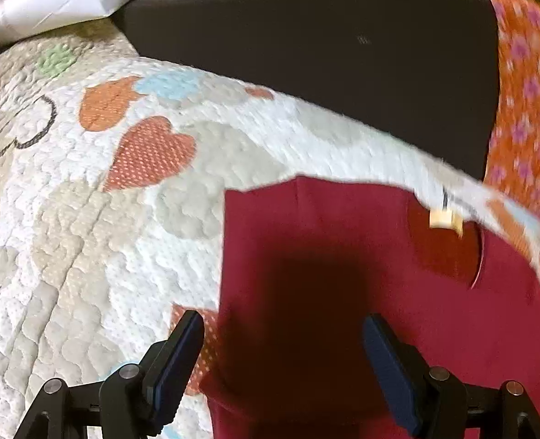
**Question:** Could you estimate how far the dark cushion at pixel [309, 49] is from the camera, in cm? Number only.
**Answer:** 33

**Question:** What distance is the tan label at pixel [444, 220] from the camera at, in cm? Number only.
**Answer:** 25

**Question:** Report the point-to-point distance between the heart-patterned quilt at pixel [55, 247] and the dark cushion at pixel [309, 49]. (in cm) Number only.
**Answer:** 37

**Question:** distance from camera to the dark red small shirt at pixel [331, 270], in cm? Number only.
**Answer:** 21

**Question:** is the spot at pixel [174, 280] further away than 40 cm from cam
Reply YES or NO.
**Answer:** NO

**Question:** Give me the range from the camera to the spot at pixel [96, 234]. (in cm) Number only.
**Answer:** 20

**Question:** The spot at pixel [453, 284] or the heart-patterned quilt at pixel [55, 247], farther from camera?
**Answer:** spot at pixel [453, 284]

